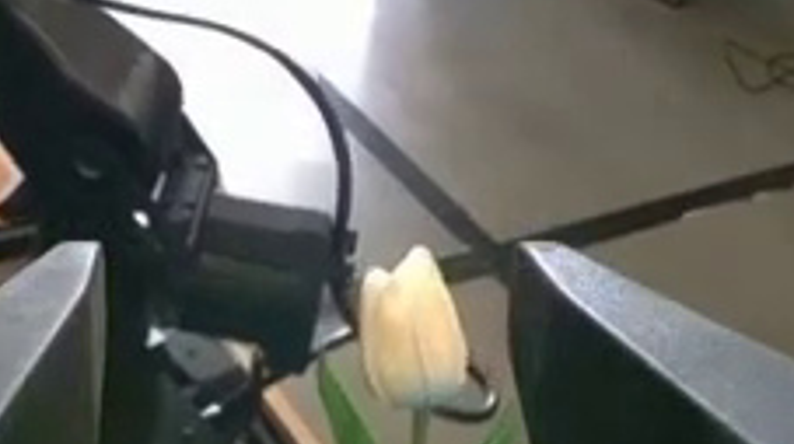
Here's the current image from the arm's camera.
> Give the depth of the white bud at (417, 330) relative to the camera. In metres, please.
0.346
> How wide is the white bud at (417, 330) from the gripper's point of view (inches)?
1.2
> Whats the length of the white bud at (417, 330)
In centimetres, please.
4.4
